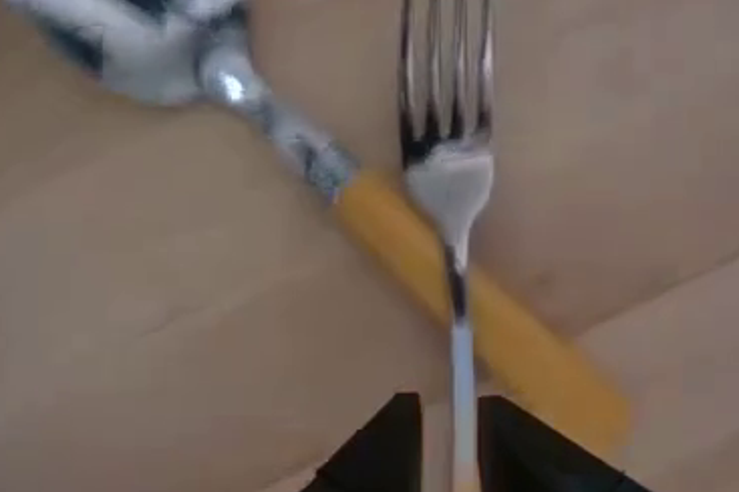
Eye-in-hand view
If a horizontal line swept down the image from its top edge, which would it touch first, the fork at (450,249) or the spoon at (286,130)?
the spoon
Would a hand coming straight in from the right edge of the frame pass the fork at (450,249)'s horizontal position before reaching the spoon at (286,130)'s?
yes
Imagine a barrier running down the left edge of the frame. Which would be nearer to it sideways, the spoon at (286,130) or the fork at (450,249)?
the spoon
